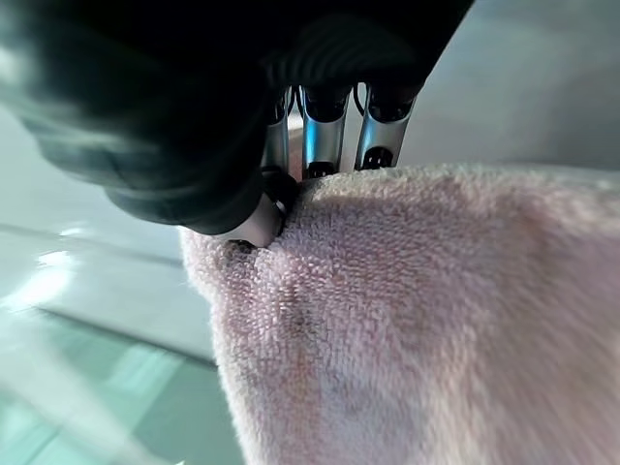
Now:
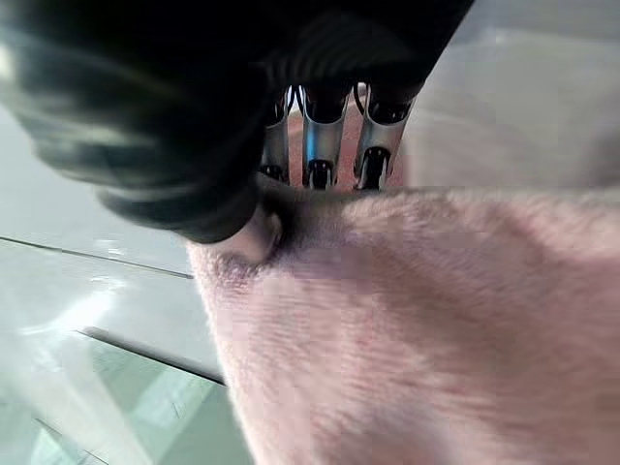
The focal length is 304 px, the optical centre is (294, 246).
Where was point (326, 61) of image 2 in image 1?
on the gripper
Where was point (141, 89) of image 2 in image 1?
on the gripper
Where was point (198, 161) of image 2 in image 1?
on the gripper
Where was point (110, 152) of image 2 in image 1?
on the gripper
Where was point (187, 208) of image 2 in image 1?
on the gripper
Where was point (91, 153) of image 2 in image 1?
on the gripper
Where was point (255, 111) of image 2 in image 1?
on the gripper
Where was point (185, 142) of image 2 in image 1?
on the gripper
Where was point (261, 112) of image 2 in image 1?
on the gripper
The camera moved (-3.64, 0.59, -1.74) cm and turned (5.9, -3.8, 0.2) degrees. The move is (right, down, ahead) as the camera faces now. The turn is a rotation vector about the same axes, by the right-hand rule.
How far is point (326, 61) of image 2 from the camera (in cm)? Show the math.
In image 1: it moves with the camera, so can't triangulate
Depth by eye ≈ 7.1 cm
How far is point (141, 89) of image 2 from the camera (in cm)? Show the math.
In image 1: it moves with the camera, so can't triangulate
Depth by eye ≈ 6.0 cm
